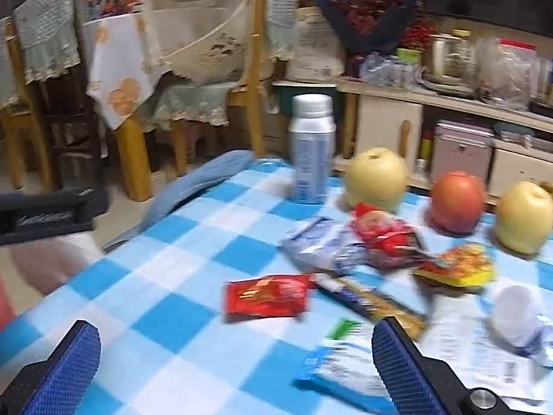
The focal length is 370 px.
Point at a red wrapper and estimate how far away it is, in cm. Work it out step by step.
Position in the image: (282, 293)
Opposite edges: (225, 295), (307, 295)
Size in pixels = 307 − 225 = 82 px
True size ≈ 6.8 cm
Depth = focal length × true size / size in pixels = 370 × 6.8 / 82 = 30.7 cm
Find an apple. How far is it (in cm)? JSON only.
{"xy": [526, 209], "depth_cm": 31.8}
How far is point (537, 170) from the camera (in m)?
1.028
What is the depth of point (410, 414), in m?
0.082
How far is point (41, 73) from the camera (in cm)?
125.6
